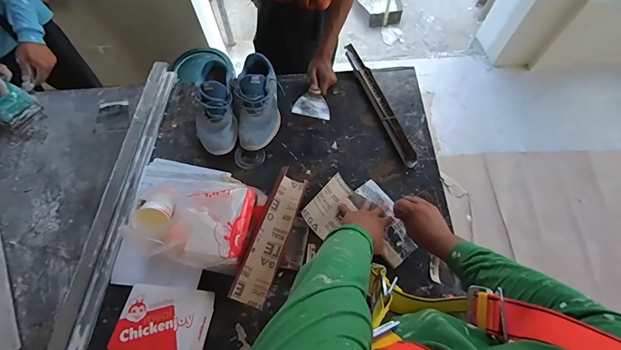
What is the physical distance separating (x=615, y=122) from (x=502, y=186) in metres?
0.79

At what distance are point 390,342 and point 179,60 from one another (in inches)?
61.37

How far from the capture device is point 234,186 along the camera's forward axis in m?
0.72

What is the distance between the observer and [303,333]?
9.51 inches

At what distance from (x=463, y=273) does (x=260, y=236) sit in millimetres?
428

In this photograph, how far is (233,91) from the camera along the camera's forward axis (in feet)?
2.80

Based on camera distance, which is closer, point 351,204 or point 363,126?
point 351,204

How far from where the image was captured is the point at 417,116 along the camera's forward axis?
902 mm

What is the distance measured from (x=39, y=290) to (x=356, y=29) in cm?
211.0

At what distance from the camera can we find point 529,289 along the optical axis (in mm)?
485

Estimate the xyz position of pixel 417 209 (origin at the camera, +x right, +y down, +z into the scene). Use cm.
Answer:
(22.1, 7.1, 67.9)

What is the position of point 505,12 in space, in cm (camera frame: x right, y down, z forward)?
(109.7, -91.0, 185.0)

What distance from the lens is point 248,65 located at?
894 mm

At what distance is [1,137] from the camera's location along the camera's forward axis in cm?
89.6

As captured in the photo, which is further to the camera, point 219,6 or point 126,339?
point 219,6

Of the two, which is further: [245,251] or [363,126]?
[363,126]

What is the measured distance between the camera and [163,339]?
62.9 cm

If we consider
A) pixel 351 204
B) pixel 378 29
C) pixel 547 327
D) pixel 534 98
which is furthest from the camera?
pixel 378 29

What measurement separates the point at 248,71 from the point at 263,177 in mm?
294

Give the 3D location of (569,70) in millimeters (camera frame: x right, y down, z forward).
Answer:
(1446, -582, 1837)

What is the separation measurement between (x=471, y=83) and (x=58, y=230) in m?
2.00

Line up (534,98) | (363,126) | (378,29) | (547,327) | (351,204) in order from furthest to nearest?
(378,29)
(534,98)
(363,126)
(351,204)
(547,327)

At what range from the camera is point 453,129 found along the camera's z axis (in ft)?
6.04
